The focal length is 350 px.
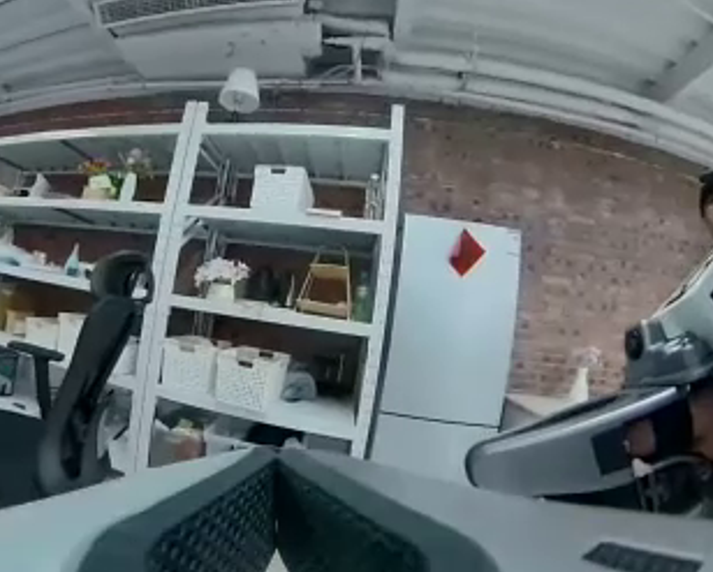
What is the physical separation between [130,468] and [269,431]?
27.89 inches

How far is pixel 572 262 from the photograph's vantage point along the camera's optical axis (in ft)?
7.148

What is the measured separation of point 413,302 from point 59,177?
9.128 feet

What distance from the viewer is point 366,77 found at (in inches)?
81.16

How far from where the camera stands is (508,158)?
2.228 meters

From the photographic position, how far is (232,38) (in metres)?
1.713

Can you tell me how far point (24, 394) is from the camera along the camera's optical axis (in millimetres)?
1573

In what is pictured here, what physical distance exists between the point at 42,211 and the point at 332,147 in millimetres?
1840

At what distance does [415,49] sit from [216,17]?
4.482ft

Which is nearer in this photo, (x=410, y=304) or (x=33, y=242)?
(x=410, y=304)

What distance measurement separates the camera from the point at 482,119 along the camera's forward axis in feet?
7.402

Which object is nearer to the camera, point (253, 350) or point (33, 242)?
point (253, 350)

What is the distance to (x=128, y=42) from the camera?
1.636 meters

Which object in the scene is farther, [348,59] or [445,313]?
[348,59]

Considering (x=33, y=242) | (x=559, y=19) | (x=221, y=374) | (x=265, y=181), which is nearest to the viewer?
(x=221, y=374)

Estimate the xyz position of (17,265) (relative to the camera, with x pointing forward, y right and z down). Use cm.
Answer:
(142.4, -194.1, -10.7)

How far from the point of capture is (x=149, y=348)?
1.379m

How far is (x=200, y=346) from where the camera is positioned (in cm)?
141.0

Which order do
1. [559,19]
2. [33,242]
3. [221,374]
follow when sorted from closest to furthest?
[221,374]
[559,19]
[33,242]

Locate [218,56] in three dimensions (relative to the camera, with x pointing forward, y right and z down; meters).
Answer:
(1.861, -0.821, -1.489)

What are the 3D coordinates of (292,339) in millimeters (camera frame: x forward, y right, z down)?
(1990, -361, 312)

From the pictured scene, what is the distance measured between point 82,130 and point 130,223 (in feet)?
2.152

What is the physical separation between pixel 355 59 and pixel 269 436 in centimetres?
215.1
